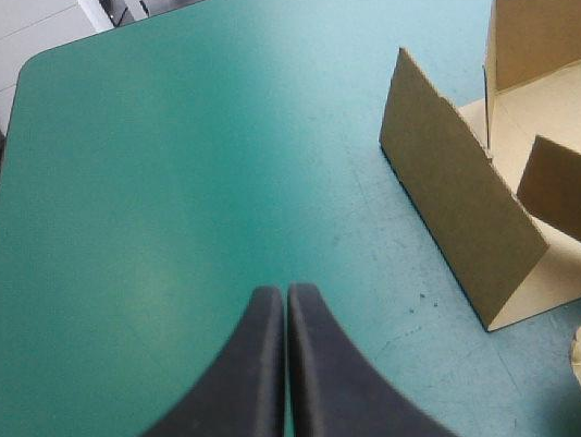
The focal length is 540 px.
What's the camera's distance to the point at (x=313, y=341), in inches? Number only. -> 3.6
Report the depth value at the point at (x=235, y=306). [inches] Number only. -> 16.7
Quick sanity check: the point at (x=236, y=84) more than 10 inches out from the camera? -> Yes.
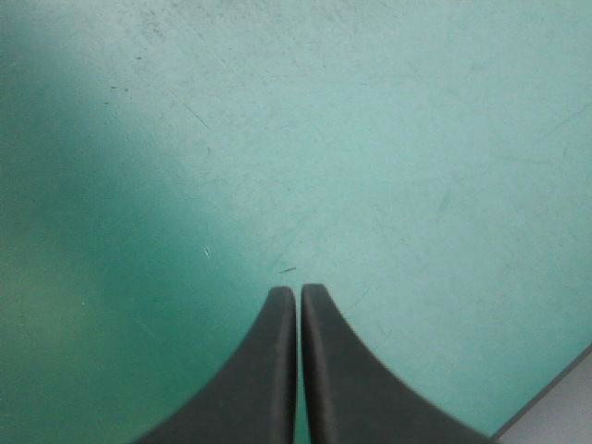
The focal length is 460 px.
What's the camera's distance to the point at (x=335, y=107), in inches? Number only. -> 12.1
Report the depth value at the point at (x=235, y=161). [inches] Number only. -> 11.9
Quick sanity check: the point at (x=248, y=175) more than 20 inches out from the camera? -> No.
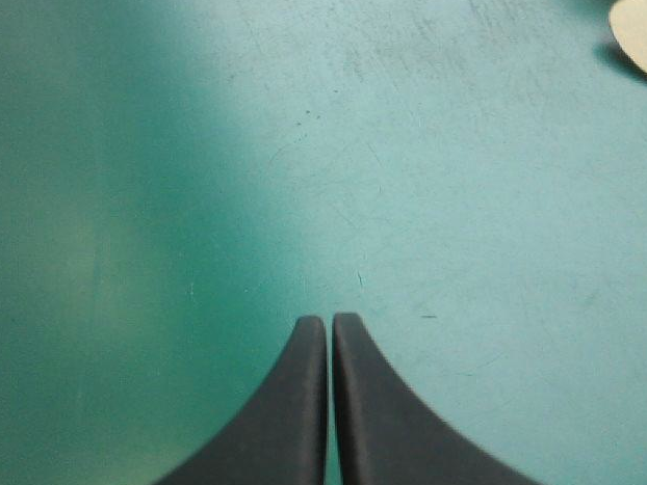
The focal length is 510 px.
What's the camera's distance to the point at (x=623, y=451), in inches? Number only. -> 11.6
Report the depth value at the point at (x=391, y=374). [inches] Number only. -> 3.5
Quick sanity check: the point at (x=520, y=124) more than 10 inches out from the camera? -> Yes.
